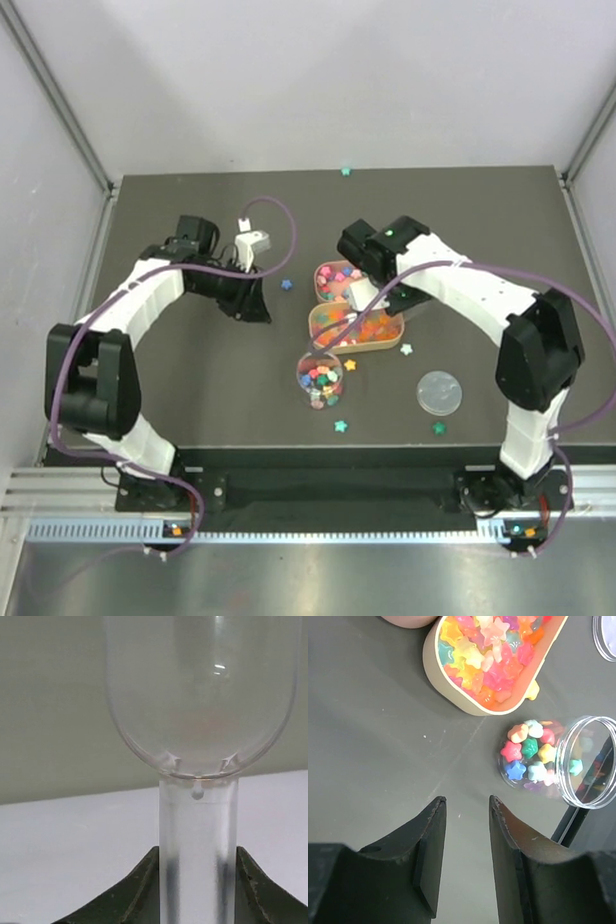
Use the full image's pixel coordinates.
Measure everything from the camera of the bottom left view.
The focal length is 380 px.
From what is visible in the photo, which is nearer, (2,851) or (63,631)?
(63,631)

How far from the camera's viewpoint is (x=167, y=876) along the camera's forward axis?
4.74 inches

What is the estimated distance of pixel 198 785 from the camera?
11.7 centimetres

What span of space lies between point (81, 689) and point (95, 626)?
0.07 m

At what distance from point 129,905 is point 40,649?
206 mm

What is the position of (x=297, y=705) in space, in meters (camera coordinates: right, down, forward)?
(0.148, -0.067, 0.372)

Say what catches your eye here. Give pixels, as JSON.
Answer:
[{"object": "clear scoop", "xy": [199, 883]}]

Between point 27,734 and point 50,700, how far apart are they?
0.193 feet

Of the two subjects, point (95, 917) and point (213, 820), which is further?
point (213, 820)

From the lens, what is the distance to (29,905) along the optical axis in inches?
20.35

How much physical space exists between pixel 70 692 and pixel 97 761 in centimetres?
14.1

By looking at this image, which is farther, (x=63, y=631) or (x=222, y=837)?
(x=63, y=631)

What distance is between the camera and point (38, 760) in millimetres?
403

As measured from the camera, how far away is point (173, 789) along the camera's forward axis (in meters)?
0.12

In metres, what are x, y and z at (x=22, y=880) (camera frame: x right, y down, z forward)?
(-0.178, 0.152, 0.527)

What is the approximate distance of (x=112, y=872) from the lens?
1.782 ft

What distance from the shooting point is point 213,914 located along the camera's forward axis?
120 mm

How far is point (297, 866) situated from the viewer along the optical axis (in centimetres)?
57.9
